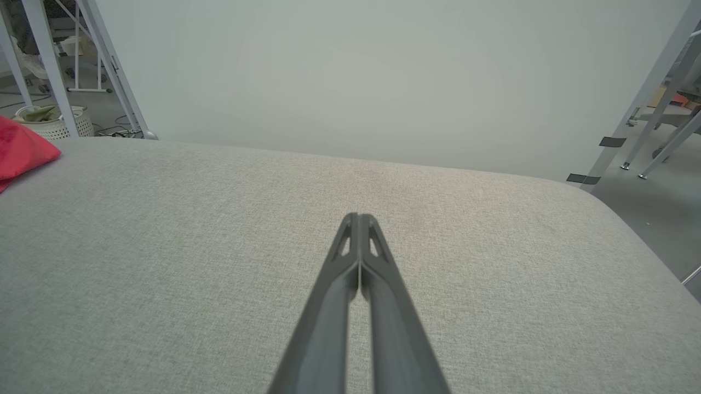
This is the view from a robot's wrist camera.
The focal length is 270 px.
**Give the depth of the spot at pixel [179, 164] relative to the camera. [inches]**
16.2

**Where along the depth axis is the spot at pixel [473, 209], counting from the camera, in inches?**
13.8

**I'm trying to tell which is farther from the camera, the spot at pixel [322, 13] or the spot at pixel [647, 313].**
spot at pixel [322, 13]

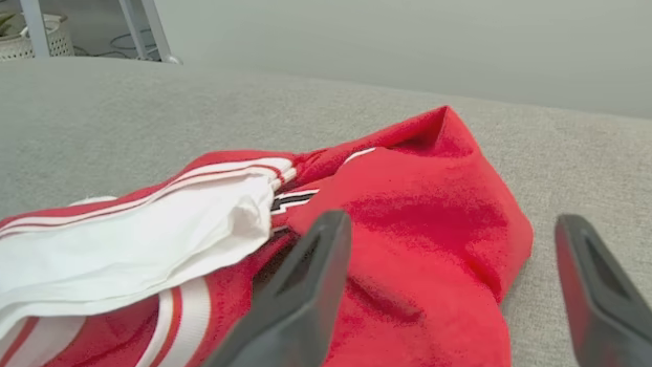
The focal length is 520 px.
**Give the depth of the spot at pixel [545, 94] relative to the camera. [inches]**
23.9

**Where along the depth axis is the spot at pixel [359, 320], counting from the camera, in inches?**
7.8

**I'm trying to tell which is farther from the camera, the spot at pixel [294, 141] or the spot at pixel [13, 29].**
spot at pixel [13, 29]

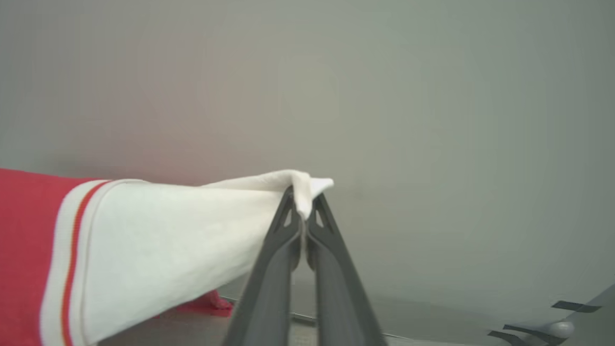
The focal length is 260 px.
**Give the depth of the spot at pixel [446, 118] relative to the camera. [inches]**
9.0

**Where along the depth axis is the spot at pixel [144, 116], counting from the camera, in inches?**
10.3

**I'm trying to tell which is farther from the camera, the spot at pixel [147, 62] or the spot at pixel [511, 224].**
spot at pixel [511, 224]

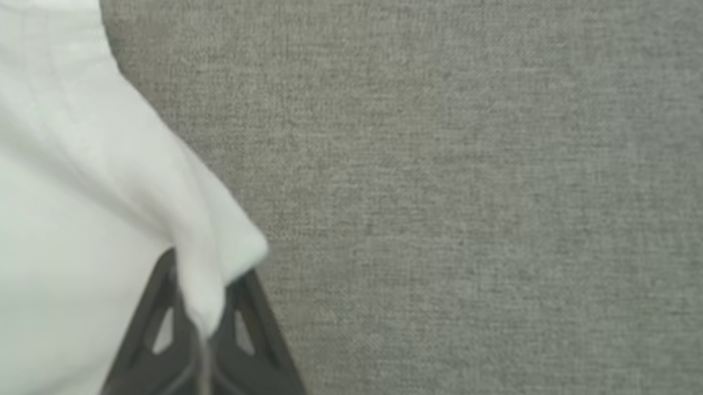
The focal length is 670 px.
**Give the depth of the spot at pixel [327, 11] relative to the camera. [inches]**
7.1

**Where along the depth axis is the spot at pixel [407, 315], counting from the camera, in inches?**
6.4

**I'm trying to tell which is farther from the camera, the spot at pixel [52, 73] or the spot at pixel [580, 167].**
spot at pixel [580, 167]

